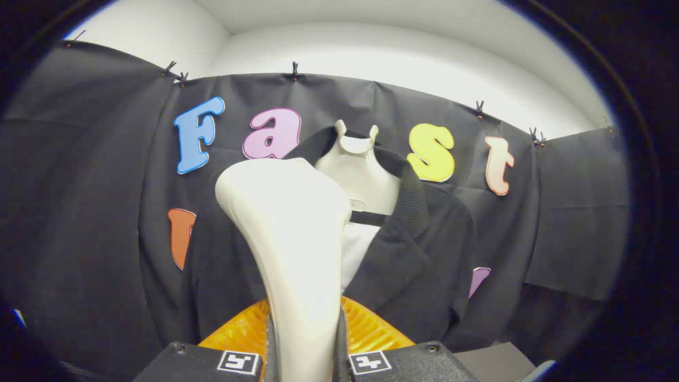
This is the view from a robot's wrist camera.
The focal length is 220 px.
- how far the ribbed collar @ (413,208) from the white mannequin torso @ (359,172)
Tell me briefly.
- The distance of the ribbed collar @ (413,208) from the white mannequin torso @ (359,172) is about 8.0 centimeters.
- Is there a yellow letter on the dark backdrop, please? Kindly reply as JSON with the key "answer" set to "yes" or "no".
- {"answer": "yes"}
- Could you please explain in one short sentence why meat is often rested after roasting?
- Resting helps the meat keep more of its juices when it is cut.
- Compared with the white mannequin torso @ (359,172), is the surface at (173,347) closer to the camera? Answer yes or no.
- yes
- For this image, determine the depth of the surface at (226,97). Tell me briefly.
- Measured from the camera, the surface at (226,97) is 70.7 centimeters away.
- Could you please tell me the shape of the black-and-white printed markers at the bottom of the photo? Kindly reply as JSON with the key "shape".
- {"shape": "square"}
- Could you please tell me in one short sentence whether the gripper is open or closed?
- The gripper is closed around a smooth white object.
